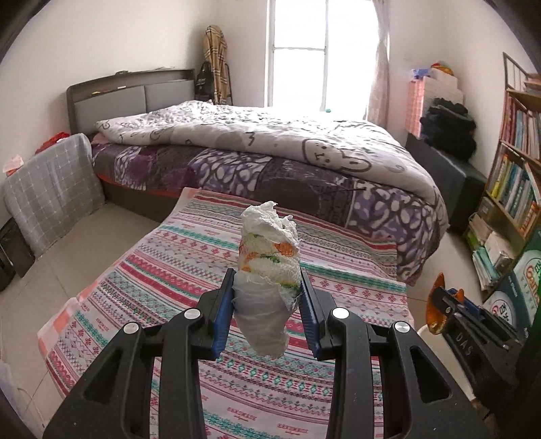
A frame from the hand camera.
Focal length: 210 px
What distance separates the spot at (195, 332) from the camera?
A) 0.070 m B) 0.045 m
A) 0.070 m

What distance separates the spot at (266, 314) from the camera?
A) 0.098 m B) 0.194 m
A) 0.098 m

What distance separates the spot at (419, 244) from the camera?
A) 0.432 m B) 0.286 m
A) 0.432 m

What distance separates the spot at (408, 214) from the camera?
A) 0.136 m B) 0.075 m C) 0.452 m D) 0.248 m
C) 0.452 m

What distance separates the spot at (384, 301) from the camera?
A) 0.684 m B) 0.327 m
B) 0.327 m

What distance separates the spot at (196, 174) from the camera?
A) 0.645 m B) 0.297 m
A) 0.645 m

